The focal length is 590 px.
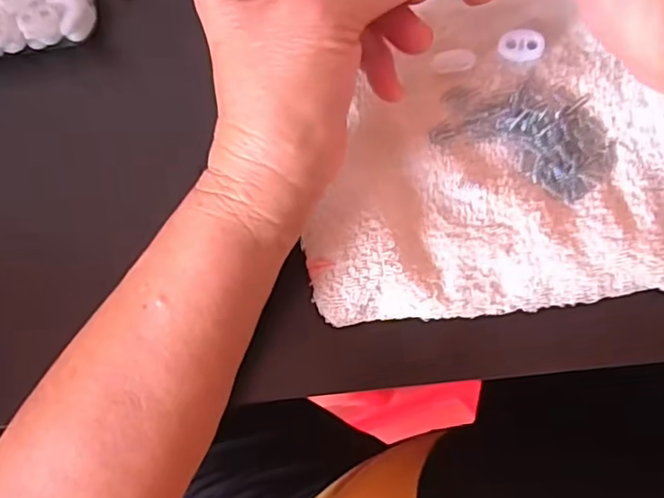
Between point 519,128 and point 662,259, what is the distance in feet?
0.298

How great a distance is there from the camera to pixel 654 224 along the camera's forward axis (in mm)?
281

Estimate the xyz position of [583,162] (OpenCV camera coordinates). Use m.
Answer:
(0.123, -0.042, 0.299)

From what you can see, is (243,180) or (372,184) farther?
(372,184)

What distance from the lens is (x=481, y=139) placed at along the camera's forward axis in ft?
1.002

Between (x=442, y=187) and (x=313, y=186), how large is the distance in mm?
84

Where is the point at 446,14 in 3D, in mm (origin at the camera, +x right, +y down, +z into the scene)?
(58, -120, 315)

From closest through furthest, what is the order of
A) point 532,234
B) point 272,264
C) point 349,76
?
point 349,76, point 272,264, point 532,234

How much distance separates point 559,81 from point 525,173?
53 mm

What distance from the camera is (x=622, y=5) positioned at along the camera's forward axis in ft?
0.684

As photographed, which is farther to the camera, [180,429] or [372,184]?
[372,184]

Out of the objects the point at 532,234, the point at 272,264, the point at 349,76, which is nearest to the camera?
the point at 349,76

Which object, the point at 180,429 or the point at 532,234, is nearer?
the point at 180,429

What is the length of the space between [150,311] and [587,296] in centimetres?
20.3

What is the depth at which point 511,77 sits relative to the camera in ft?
1.024

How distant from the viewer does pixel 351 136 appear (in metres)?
0.309

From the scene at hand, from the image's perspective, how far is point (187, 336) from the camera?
236 millimetres

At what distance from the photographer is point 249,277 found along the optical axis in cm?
24.4

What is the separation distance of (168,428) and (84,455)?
0.034m

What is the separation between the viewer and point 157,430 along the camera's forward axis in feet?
0.782

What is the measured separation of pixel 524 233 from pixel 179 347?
0.168m

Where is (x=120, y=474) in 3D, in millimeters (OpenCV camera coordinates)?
(-88, 93, 234)

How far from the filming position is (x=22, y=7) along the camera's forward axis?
1.060ft
